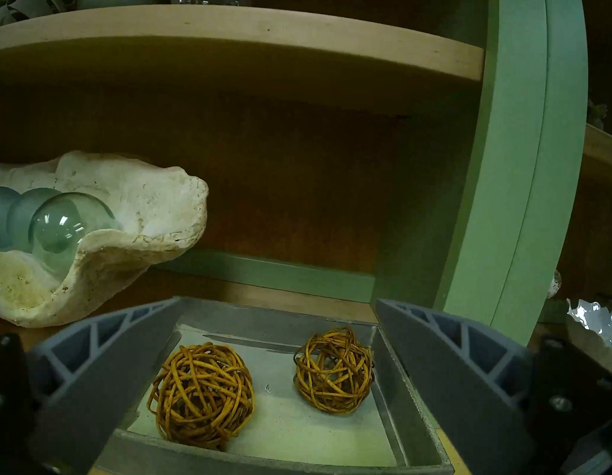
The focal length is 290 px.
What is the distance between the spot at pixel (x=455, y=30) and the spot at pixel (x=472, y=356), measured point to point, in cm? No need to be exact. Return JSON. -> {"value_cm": 37}
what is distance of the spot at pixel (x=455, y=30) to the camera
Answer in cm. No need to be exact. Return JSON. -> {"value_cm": 30}
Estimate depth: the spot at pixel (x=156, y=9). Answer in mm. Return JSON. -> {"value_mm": 203}
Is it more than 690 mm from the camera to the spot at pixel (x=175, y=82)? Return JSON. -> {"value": false}
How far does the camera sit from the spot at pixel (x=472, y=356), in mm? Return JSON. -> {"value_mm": 77}
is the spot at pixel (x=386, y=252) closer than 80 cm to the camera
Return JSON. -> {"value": true}
